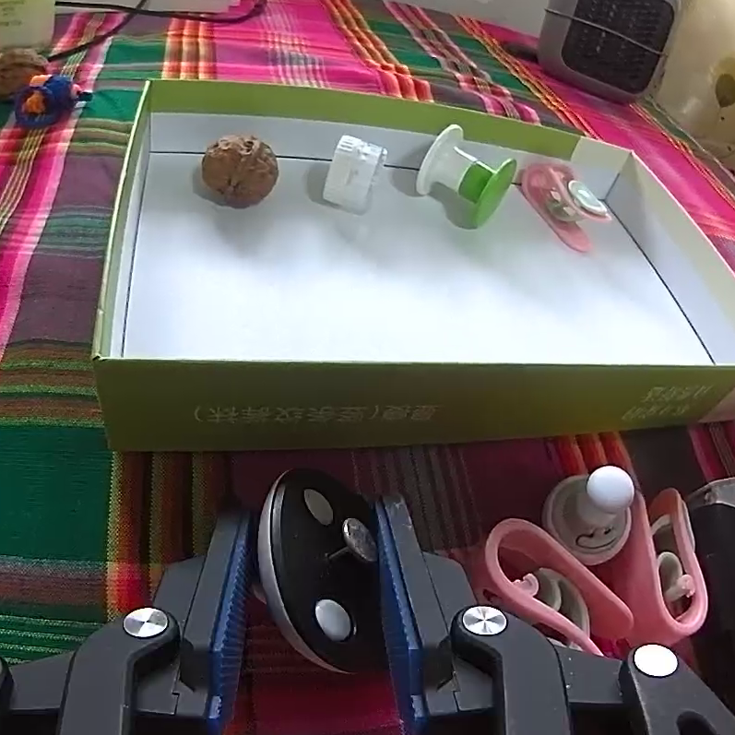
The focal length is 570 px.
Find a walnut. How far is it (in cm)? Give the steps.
Location: (240, 169)
Opposite edges: (200, 171), (278, 171)
Apparent size = 278 - 200 = 78 px
Real size ≈ 2.8 cm
Depth = focal length × real size / apparent size = 570 × 2.8 / 78 = 20.5 cm
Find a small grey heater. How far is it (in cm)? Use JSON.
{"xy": [611, 19], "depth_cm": 36.2}
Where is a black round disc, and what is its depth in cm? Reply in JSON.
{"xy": [326, 596], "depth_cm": 10.6}
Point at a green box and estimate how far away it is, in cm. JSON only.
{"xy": [404, 408], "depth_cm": 13.7}
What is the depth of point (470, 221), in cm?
23.0
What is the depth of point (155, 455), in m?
0.141
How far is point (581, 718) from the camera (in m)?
0.062
